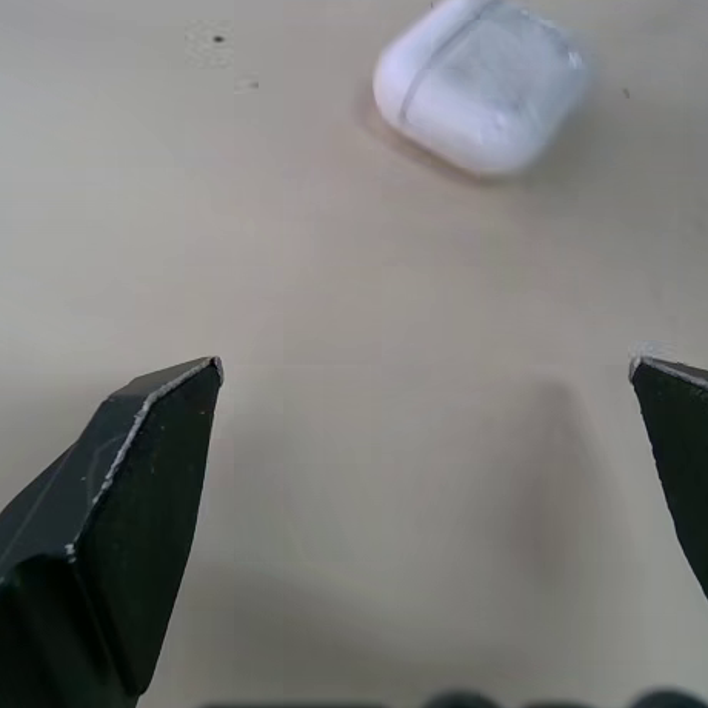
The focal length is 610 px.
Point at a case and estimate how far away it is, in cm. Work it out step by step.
Position in the image: (482, 82)
Edges: (408, 28), (555, 138)
Apparent size = √((555 - 408)² + (138 - 28)²) = 184 px
Real size ≈ 4.5 cm
Distance = focal length · real size / apparent size = 610 · 4.5 / 184 = 14.9 cm
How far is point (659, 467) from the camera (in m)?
0.090
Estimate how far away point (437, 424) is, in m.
0.111
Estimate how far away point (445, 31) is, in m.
0.146
